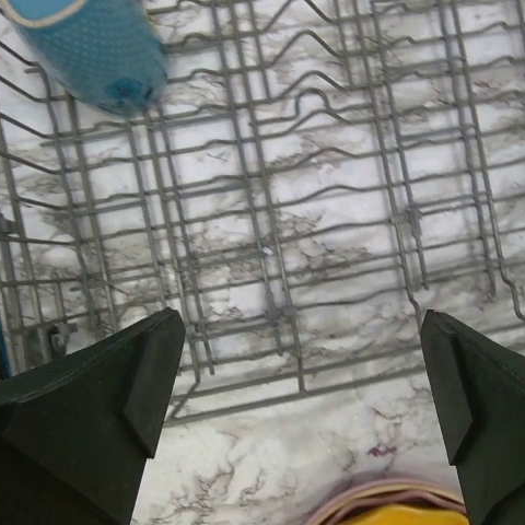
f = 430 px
the blue mug L-R distance from jaws (inches) = left by 5.0
fingers to the blue mug forward along the approach axis (inches) = 7.4
